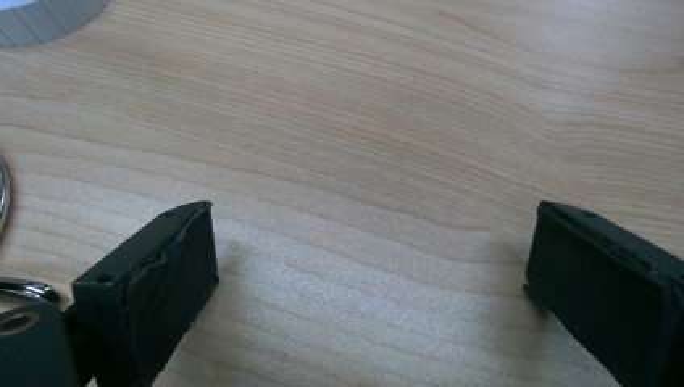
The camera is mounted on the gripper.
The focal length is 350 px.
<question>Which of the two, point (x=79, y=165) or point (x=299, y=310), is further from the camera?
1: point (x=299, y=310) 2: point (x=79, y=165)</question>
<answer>2</answer>
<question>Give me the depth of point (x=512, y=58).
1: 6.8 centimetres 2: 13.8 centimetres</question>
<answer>2</answer>
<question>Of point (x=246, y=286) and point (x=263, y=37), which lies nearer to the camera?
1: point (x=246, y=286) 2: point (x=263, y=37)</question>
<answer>1</answer>
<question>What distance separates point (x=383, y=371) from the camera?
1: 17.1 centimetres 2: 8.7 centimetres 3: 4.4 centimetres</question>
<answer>2</answer>
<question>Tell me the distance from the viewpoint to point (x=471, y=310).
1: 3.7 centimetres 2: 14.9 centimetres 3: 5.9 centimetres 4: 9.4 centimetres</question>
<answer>4</answer>
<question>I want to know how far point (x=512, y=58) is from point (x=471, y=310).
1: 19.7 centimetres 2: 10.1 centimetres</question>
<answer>2</answer>
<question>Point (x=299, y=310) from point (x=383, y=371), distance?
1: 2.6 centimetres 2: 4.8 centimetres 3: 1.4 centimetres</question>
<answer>1</answer>
